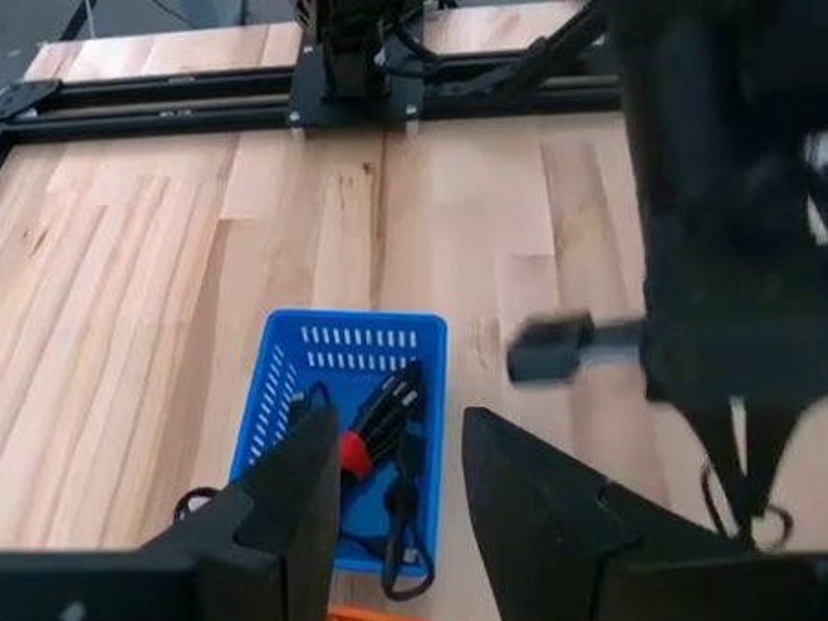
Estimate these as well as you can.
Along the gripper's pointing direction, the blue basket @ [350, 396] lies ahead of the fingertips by 26.9 cm.
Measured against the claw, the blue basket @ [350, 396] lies left.
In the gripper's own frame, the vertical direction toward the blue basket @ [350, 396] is down.
